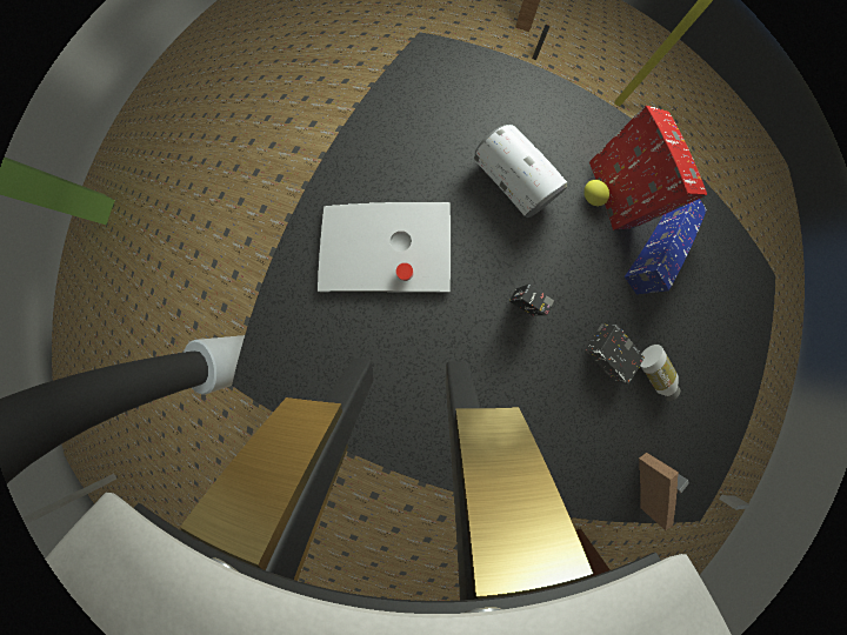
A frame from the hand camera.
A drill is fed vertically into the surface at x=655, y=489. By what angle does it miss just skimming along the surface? 0 deg
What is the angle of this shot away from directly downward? 1 deg
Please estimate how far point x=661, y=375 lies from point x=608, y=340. 12.6 cm
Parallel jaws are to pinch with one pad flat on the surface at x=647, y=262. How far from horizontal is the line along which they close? 0 deg
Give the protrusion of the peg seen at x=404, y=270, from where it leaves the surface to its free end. 1.4 cm
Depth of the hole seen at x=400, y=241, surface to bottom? 1.0 cm
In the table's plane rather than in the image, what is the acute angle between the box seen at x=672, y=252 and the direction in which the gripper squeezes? 46 deg
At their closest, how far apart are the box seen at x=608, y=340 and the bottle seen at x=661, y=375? 2.0 cm
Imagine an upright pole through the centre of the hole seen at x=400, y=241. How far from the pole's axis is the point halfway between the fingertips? 12.5 cm
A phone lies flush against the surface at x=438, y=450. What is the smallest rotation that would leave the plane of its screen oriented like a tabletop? 0 deg
